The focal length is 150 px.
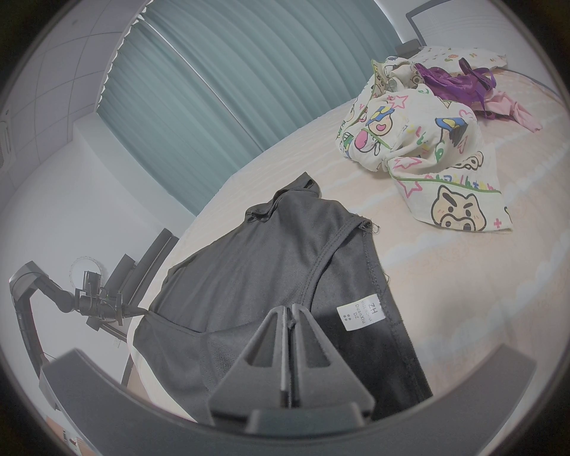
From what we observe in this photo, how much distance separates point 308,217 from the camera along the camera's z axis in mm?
179

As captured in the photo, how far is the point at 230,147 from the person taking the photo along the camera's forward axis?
1523mm

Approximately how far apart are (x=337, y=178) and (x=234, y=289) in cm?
23.8

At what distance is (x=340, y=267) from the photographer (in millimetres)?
134

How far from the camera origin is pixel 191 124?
135.5 cm

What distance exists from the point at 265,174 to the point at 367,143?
455 mm

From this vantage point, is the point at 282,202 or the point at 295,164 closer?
the point at 282,202

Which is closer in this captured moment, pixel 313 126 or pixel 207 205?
pixel 313 126

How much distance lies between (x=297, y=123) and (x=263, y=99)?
393 millimetres

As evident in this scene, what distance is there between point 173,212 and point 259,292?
8.429 ft

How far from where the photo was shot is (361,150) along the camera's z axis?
0.518ft

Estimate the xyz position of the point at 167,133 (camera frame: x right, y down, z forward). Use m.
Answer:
(-1.439, -1.162, 1.413)

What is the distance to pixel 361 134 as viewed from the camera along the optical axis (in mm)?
153

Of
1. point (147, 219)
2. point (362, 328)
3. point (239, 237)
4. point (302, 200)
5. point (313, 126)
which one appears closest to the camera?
point (362, 328)

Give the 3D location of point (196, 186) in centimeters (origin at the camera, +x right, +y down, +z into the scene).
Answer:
(-127.1, -59.4, 197.8)

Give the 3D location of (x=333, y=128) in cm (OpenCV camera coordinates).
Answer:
(17.2, -35.1, 47.2)

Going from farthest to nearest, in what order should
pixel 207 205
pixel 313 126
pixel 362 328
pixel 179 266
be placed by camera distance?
pixel 207 205 → pixel 313 126 → pixel 179 266 → pixel 362 328

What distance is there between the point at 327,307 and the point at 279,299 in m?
0.052

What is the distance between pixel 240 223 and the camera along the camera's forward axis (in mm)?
359

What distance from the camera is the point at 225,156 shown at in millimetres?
1613

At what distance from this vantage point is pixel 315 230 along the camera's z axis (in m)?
0.165

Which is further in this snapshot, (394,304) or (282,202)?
(282,202)

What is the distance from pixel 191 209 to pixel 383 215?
9.070 ft
